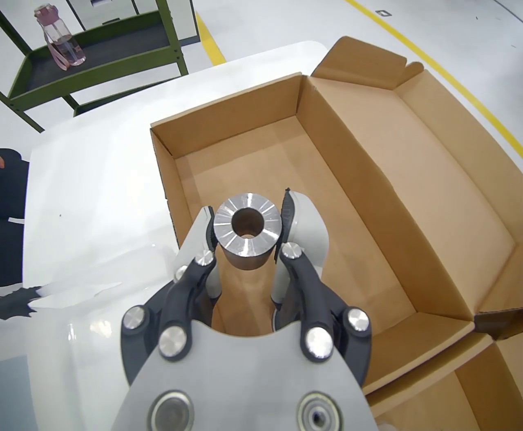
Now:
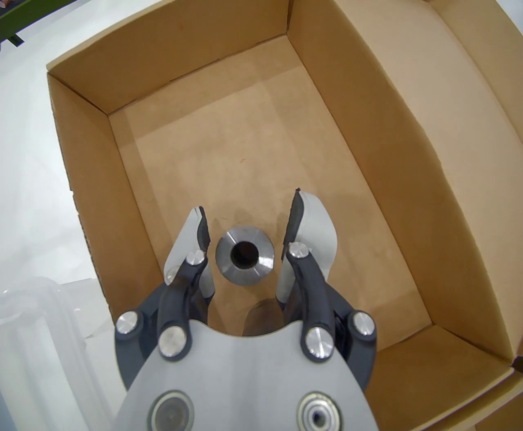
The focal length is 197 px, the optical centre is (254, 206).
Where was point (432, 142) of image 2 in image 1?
[385, 174]
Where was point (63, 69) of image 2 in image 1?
[159, 128]
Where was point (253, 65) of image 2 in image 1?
[274, 132]
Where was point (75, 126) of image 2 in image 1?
[163, 162]
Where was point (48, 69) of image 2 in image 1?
[151, 126]
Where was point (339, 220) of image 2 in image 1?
[336, 231]
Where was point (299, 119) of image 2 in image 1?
[305, 166]
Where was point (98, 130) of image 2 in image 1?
[171, 167]
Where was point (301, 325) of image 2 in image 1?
on the gripper
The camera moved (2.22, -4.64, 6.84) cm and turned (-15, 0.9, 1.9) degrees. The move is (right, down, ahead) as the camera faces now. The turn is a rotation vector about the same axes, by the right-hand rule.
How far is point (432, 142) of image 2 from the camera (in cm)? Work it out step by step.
Same point in image 1: (385, 174)
Lens distortion: too large to triangulate
Estimated depth ≈ 10.4 cm
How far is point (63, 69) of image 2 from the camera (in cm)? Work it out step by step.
Same point in image 1: (159, 128)
Lens distortion: too large to triangulate
Estimated depth ≈ 13.8 cm
